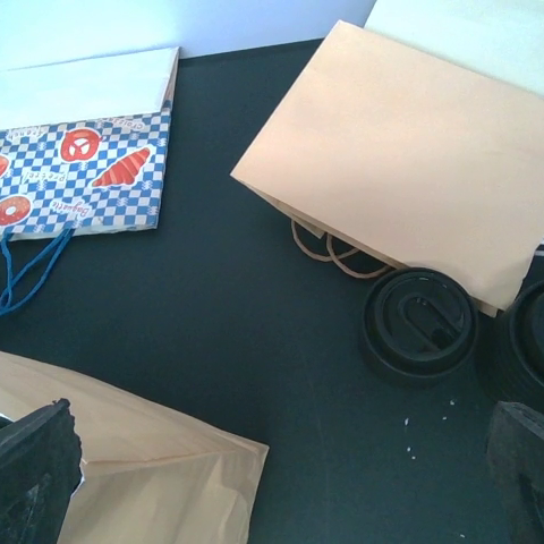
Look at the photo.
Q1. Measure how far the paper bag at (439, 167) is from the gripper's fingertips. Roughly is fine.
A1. 0.36 m.

